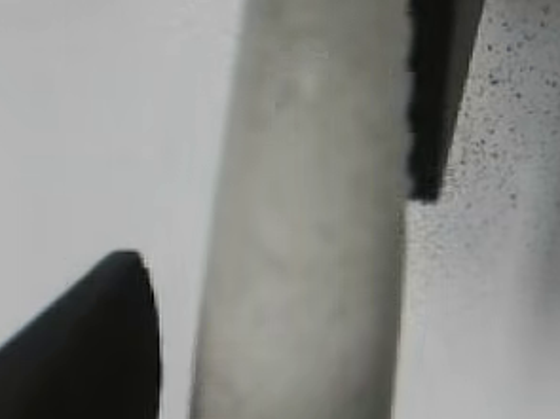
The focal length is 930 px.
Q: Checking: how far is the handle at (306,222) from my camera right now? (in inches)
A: 2.9
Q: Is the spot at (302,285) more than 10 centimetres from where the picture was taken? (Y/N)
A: N
